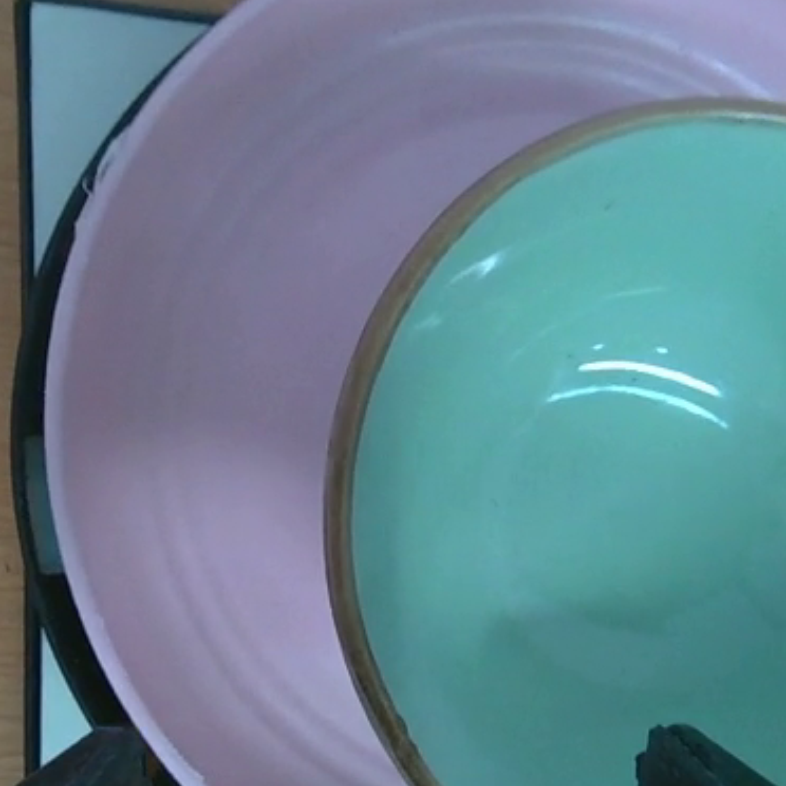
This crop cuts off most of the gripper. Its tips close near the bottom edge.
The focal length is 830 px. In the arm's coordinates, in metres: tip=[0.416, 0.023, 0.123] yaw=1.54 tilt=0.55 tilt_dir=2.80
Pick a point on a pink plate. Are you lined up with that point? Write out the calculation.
Pink plate: pixel (254, 210)
Spot straight below the gripper: (372, 752)
Gap right in the image ~ -0.015 m
Gap up in the image ~ 0.092 m
Image right, in the arm's axes = (cos(yaw), sin(yaw)) = (cos(1.54), sin(1.54)) = (0.031, 1.000)
Image up, in the arm's axes = (-sin(yaw), cos(yaw)) = (-1.000, 0.031)
Move = gap right * image right + gap up * image up = -0.015 * (0.031, 1.000) + 0.092 * (-1.000, 0.031) = (-0.092, -0.012) m
Goal = tip + move = (0.416, 0.023) + (-0.092, -0.012) = (0.324, 0.011) m
Distance to move = sqrt((-0.092)**2 + (-0.012)**2) = 0.093 m
Lined up (within 0.02 m)? 0.093 >= 0.02, so no
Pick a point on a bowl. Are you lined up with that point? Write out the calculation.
Bowl: pixel (696, 429)
Spot straight below the gripper: (372, 752)
Gap right in the image ~ 0.066 m
Gap up in the image ~ 0.048 m
Image right, in the arm's axes = (cos(yaw), sin(yaw)) = (cos(1.54), sin(1.54)) = (0.031, 1.000)
Image up, in the arm's axes = (-sin(yaw), cos(yaw)) = (-1.000, 0.031)
Move = gap right * image right + gap up * image up = 0.066 * (0.031, 1.000) + 0.048 * (-1.000, 0.031) = (-0.046, 0.067) m
Goal = tip + move = (0.416, 0.023) + (-0.046, 0.067) = (0.370, 0.090) m
Distance to move = sqrt((-0.046)**2 + 0.067**2) = 0.081 m
Lined up (within 0.02 m)? 0.081 >= 0.02, so no
